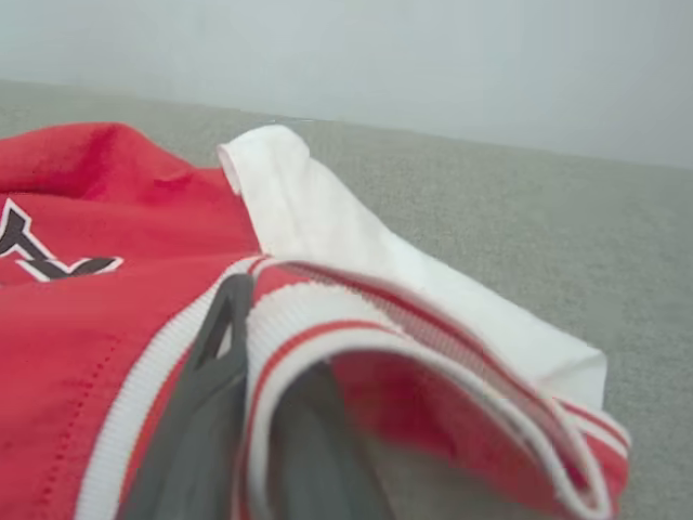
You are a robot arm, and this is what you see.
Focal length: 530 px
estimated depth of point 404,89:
0.45 m.
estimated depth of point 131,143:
0.22 m.
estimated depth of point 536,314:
0.19 m.
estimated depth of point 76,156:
0.21 m.
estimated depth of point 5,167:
0.20 m.
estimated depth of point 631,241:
0.24 m.
